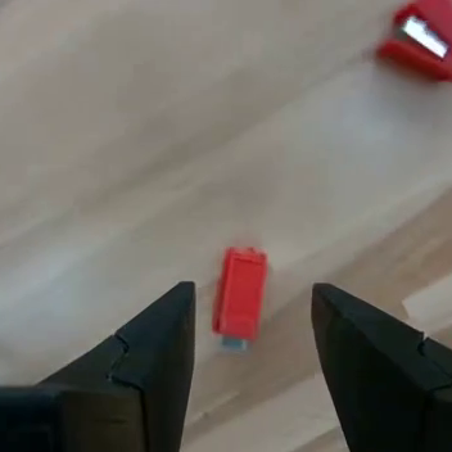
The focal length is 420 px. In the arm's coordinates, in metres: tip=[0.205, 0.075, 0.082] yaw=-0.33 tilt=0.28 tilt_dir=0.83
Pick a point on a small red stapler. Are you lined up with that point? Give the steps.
Small red stapler: pixel (239, 295)
Going straight down, the gripper lands at: (217, 260)
Gap right in the image ≈ 0.009 m
Gap up in the image ≈ -0.013 m
Image right, in the arm's axes = (cos(yaw), sin(yaw)) = (cos(-0.33), sin(-0.33)) = (0.946, -0.324)
Image up, in the arm's axes = (-sin(yaw), cos(yaw)) = (0.324, 0.946)
Move = gap right · image right + gap up · image up = 0.009 · (0.946, -0.324) + (-0.013) · (0.324, 0.946) = (0.004, -0.015) m
Goal = tip + move = (0.205, 0.075) + (0.004, -0.015) = (0.209, 0.060) m
Length of the move = √(0.004² + (-0.015)²) = 0.016 m
Lined up (within 0.02 m)? 0.016 < 0.02, so yes
